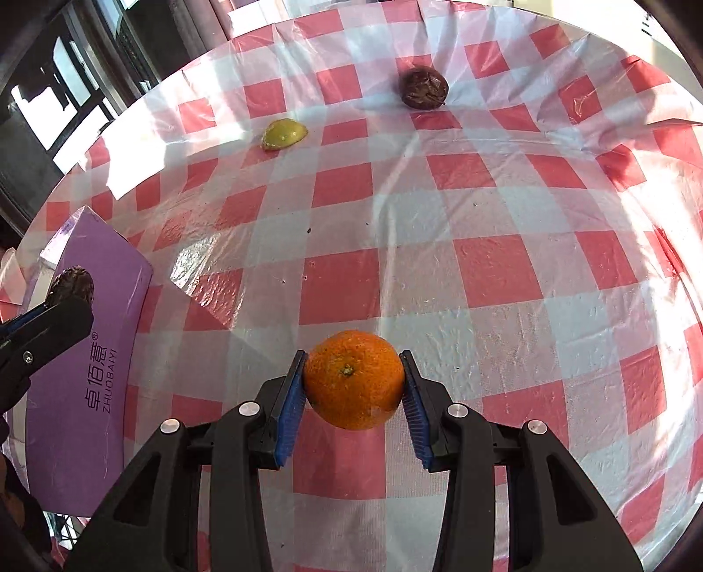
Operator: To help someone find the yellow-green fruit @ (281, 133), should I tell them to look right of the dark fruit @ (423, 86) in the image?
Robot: no
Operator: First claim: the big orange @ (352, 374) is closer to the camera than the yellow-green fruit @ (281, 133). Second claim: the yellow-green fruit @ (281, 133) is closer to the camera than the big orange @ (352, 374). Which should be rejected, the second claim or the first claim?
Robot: the second claim
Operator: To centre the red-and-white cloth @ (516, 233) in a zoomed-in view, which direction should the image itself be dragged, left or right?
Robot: left
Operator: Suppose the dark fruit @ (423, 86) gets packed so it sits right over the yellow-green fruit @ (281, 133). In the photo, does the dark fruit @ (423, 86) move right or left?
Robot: left
